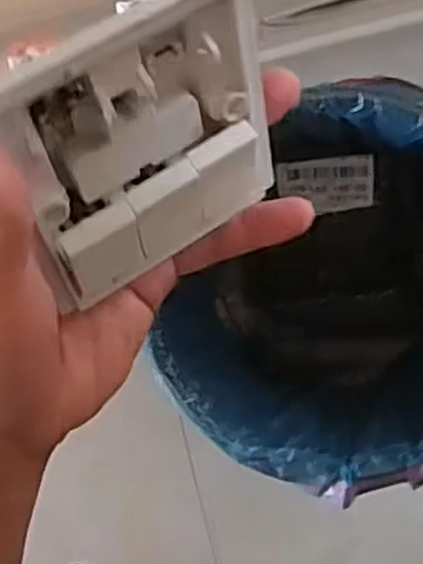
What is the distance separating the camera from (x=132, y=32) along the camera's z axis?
18.2 cm

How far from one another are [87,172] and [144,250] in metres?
0.032

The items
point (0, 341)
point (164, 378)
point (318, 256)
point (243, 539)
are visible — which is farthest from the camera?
point (243, 539)

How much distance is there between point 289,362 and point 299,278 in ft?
0.235

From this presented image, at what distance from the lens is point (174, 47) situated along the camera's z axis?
0.207m

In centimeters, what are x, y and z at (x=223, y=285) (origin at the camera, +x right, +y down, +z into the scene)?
(1.0, 0.2, 64.5)

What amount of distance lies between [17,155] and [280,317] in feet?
1.582

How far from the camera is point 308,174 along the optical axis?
1.943 ft

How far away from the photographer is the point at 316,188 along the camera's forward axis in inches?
23.37

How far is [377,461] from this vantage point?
502 mm

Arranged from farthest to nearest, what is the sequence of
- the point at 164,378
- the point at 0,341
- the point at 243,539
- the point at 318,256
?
the point at 243,539 → the point at 318,256 → the point at 164,378 → the point at 0,341

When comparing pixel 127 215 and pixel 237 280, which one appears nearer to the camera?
pixel 127 215

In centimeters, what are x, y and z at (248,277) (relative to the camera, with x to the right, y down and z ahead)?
(3.1, -0.4, 64.8)

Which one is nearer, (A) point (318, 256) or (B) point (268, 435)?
(B) point (268, 435)

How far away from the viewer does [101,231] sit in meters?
0.212

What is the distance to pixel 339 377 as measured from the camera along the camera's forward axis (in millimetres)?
658

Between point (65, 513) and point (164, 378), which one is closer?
point (164, 378)

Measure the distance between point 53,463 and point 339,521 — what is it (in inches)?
12.16

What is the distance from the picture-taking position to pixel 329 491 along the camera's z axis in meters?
0.504

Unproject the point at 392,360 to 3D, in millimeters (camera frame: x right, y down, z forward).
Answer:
(153, 66, 650)

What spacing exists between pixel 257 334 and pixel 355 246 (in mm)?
111

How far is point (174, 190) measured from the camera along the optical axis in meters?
0.218
